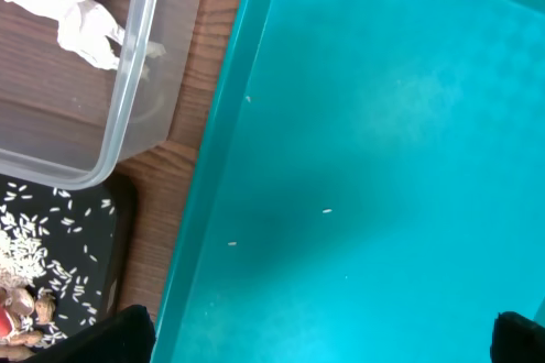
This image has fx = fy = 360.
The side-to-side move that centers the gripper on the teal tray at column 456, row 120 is 9 centimetres to the right.
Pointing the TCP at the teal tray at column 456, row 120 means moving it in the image up.
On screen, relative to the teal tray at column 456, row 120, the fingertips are lower.
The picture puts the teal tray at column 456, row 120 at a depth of 25 centimetres.
